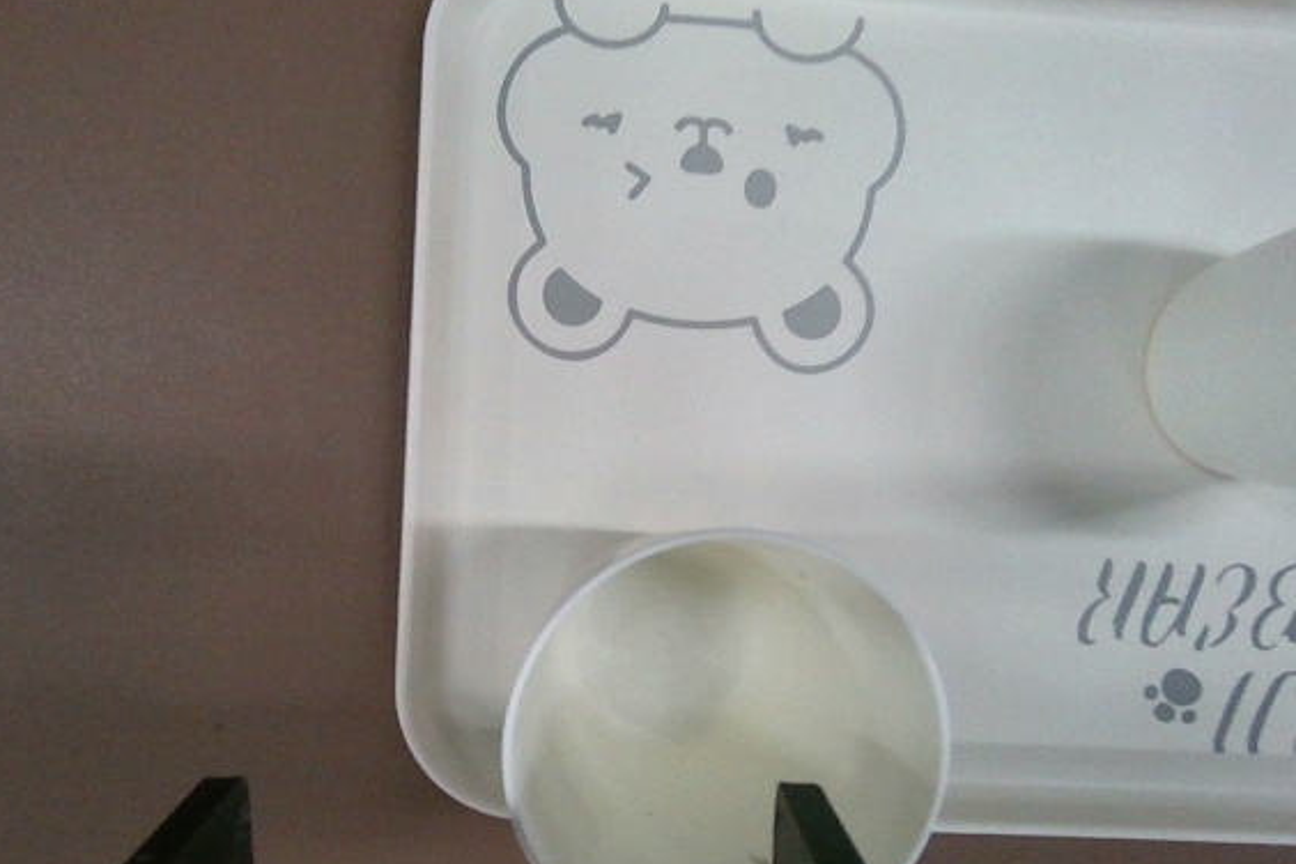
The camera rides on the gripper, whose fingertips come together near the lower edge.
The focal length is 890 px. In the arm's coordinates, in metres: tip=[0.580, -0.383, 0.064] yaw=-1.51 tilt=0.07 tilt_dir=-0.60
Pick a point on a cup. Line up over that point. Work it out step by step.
Cup: pixel (722, 738)
Where the gripper would land: (512, 831)
Error right in the image ≈ 0.054 m
Error up in the image ≈ -0.004 m
Image right, in the arm's axes = (cos(yaw), sin(yaw)) = (cos(-1.51), sin(-1.51)) = (0.061, -0.998)
Image up, in the arm's axes = (-sin(yaw), cos(yaw)) = (0.998, 0.061)
Move = error right × image right + error up × image up = 0.054 × (0.061, -0.998) + (-0.004) × (0.998, 0.061) = (-0.001, -0.054) m
New position = tip + move = (0.580, -0.383) + (-0.001, -0.054) = (0.579, -0.437) m
Distance to move = √((-0.001)² + (-0.054)²) = 0.054 m
Already lined up (within 0.02 m)? 0.054 ≥ 0.02, so no
